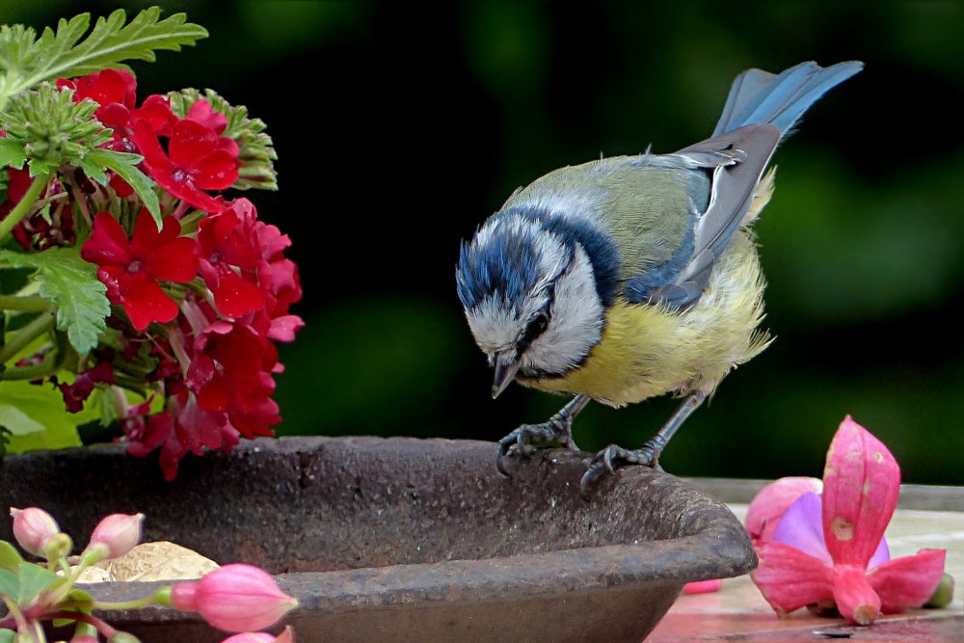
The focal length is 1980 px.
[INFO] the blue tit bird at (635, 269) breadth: 0.06 meters
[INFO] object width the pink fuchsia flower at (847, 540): 0.03 meters
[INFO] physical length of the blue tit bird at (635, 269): 0.12 meters
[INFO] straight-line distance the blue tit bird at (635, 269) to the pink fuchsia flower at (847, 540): 0.10 meters
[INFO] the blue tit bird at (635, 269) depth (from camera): 0.43 meters
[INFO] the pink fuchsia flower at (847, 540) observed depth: 0.36 meters
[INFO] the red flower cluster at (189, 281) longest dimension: 0.07 meters
